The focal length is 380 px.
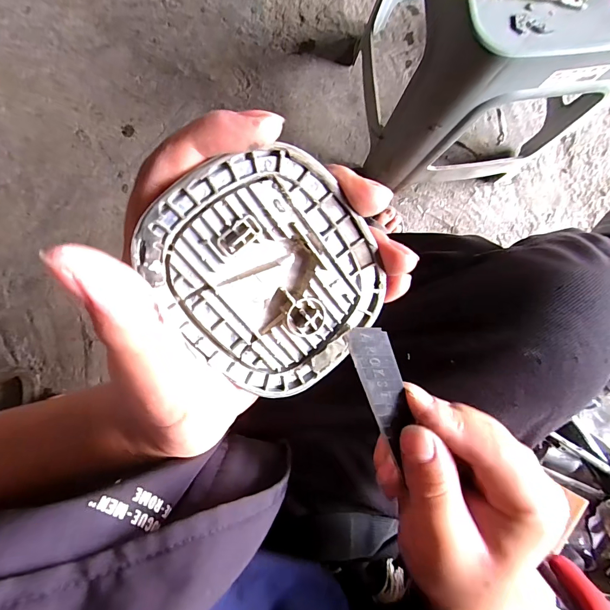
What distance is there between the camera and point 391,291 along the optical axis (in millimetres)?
154

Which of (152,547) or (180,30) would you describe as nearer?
(152,547)

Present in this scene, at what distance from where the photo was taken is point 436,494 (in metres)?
0.167

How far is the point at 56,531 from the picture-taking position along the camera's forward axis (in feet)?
0.440

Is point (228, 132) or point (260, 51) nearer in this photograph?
point (228, 132)

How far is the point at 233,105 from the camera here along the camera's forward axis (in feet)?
2.917

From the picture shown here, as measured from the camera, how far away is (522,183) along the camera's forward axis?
946 millimetres

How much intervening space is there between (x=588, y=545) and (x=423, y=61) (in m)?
1.197

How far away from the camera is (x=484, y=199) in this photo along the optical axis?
0.939m

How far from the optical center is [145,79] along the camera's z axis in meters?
0.879

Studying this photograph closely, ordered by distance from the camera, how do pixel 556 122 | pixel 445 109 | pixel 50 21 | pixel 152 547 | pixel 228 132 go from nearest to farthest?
pixel 228 132 → pixel 152 547 → pixel 445 109 → pixel 556 122 → pixel 50 21

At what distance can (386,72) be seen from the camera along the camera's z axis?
0.901 m

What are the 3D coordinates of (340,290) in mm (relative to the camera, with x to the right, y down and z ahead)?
(14, -6, 149)

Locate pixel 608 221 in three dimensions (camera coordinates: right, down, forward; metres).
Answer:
(0.522, -0.144, 0.649)

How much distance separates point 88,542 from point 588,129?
1255 mm

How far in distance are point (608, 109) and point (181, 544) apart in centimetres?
126.9

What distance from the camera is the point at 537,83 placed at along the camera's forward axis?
47.5 centimetres

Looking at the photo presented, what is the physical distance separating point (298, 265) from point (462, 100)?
497 millimetres

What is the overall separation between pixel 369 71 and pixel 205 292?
777 millimetres

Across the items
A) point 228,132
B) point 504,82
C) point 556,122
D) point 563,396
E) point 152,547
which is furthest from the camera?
point 556,122

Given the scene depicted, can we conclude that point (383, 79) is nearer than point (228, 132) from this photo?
No

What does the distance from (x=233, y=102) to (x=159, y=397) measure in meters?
0.927

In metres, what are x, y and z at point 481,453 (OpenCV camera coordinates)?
(0.076, 0.064, 0.162)
